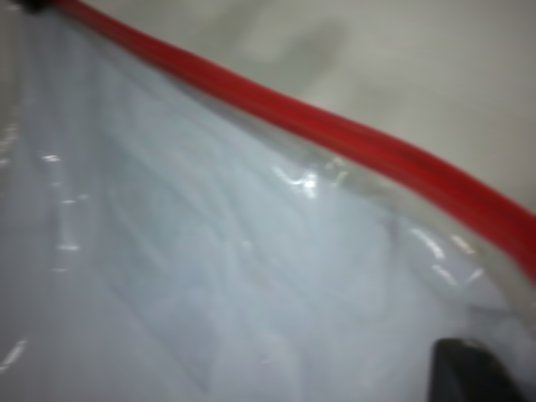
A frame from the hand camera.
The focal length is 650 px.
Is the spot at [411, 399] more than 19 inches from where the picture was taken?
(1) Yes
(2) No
(2) No

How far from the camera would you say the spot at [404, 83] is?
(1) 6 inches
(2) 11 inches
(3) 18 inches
(2) 11 inches

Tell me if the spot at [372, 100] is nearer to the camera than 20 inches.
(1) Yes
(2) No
(1) Yes

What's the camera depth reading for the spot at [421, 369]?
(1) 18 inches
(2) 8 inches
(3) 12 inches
(2) 8 inches

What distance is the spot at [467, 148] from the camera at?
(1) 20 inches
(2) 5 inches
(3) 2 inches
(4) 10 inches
(4) 10 inches

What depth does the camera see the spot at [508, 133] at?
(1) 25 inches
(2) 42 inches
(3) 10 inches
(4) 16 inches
(3) 10 inches

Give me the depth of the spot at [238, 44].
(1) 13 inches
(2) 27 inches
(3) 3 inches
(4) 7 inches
(1) 13 inches

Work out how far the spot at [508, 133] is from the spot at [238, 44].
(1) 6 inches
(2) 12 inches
(1) 6 inches

